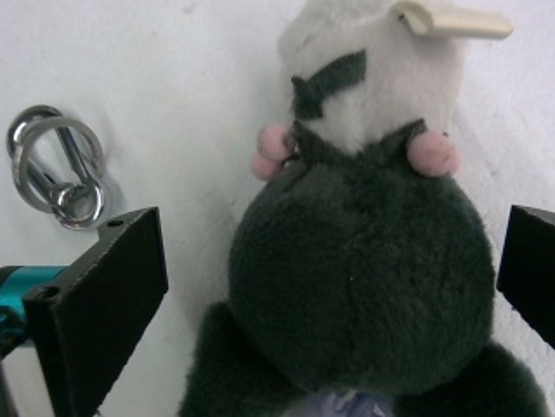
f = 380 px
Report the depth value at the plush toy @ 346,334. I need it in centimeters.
7.3cm
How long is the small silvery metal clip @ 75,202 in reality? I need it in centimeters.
4.3cm
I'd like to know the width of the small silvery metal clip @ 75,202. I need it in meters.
0.029m
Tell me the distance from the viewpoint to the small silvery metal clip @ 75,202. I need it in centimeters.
12.5cm
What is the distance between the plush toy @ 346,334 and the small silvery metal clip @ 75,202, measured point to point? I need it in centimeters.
10.1cm
